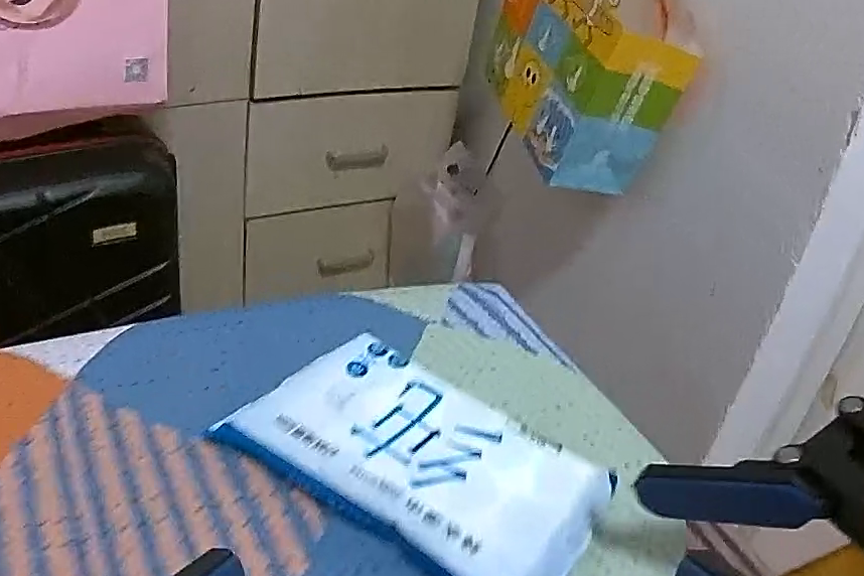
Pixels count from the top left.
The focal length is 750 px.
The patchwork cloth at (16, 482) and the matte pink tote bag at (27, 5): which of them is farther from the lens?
The matte pink tote bag
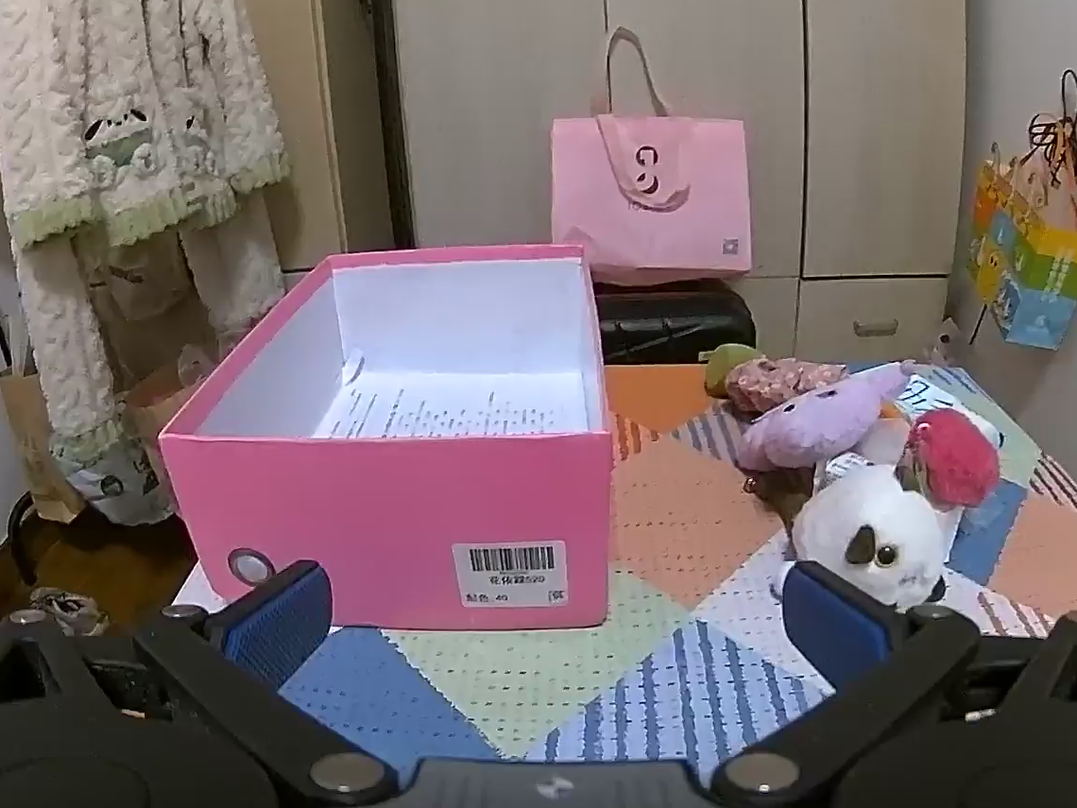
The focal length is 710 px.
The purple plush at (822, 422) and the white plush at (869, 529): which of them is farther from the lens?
The purple plush
